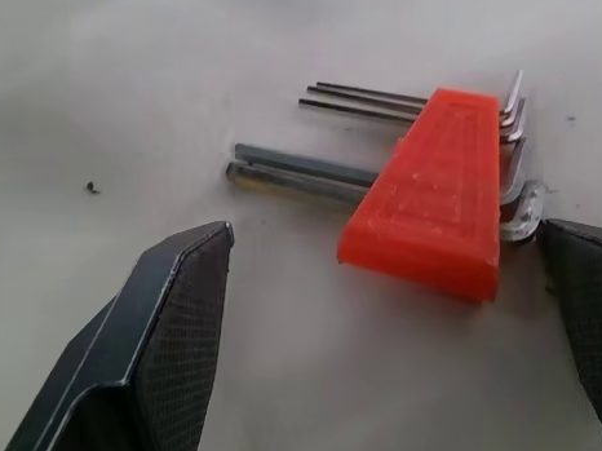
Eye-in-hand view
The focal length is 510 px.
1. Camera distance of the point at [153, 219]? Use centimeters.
Around 11.8 centimeters
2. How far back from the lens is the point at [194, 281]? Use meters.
Around 0.080 meters
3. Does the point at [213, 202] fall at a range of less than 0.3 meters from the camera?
Yes
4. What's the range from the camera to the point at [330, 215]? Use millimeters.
Around 111 millimeters
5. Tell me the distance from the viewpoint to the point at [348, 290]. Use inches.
Around 3.9 inches
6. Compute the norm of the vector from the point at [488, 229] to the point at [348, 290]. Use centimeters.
Around 2.9 centimeters
